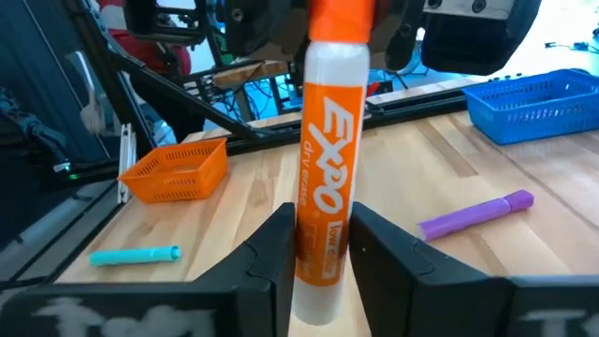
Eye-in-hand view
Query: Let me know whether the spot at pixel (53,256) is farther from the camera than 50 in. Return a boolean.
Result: True
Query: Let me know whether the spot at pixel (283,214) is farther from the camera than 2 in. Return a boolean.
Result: True
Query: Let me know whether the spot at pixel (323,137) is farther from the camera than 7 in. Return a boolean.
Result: False
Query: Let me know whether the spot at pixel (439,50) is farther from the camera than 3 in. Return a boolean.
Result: True
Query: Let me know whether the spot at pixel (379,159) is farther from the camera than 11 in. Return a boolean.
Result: True
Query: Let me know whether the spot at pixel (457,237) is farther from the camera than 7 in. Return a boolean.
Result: True
